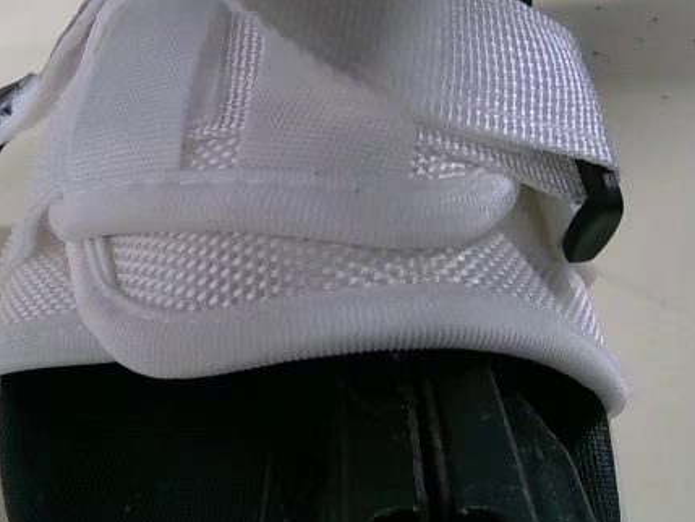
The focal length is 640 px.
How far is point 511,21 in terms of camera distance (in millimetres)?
86

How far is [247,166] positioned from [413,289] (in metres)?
0.025

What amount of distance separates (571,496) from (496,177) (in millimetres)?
37

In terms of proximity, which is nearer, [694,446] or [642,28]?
[694,446]

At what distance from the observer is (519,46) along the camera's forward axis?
8.5 cm

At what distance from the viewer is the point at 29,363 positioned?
84mm

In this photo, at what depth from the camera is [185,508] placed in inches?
2.84

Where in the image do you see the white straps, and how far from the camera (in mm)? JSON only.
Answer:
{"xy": [323, 125], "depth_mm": 77}

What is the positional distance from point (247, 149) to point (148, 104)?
18 millimetres

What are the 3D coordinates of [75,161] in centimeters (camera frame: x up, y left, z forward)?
(1.4, 3.7, 8.7)

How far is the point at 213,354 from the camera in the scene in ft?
0.225

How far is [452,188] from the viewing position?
2.94 inches

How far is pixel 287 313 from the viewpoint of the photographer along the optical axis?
0.223 ft

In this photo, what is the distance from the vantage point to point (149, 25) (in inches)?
3.66

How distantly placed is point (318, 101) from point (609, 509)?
63 mm

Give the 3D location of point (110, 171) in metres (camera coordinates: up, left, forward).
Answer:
(0.012, 0.031, 0.082)

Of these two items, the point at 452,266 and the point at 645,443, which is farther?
the point at 645,443

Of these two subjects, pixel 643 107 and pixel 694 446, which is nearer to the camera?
pixel 694 446
